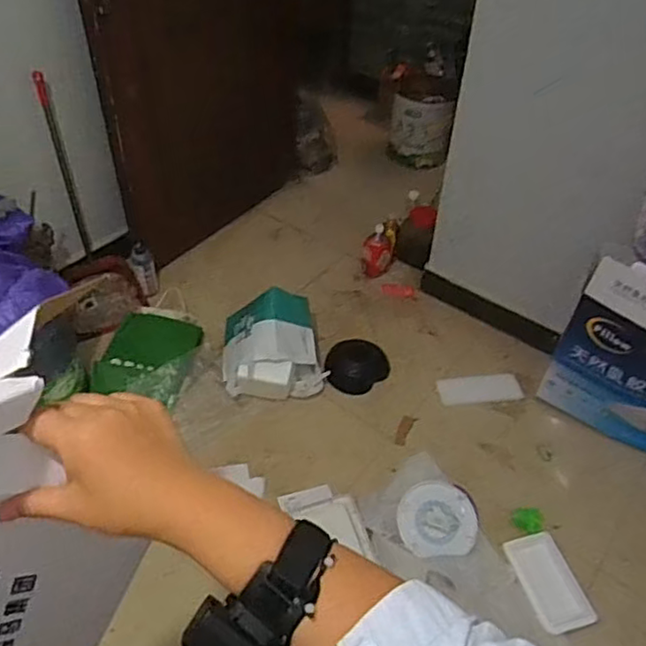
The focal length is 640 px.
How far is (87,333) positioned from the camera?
5.818 ft

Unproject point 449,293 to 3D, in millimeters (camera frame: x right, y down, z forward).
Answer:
(397, -92, 1990)

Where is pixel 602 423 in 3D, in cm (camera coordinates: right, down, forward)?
(72.7, 26.2, 165.7)

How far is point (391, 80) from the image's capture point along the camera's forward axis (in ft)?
8.61

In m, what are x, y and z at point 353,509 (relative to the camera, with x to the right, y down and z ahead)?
(0.070, 0.431, 1.484)

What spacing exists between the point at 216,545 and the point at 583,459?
1.47 meters

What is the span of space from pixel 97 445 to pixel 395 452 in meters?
1.30

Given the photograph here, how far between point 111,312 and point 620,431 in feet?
4.65

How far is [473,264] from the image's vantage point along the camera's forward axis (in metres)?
1.93

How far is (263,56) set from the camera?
2.15 m

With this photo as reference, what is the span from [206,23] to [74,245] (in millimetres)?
804

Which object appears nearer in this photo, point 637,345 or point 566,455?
point 637,345

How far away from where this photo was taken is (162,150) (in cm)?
206.8

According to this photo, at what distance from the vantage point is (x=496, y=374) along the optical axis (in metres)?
1.75

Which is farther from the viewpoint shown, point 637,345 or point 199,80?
point 199,80

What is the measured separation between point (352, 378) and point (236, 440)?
1.167 feet

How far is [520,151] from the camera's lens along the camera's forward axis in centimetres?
167.9

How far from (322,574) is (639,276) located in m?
1.33

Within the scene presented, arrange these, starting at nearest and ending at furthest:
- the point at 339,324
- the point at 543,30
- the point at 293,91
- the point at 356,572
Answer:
the point at 356,572 < the point at 543,30 < the point at 339,324 < the point at 293,91

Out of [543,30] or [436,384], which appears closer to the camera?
[543,30]

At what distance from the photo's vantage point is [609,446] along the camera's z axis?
1639mm

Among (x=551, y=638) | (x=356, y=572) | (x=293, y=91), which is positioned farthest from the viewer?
(x=293, y=91)

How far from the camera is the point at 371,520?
1.46 meters
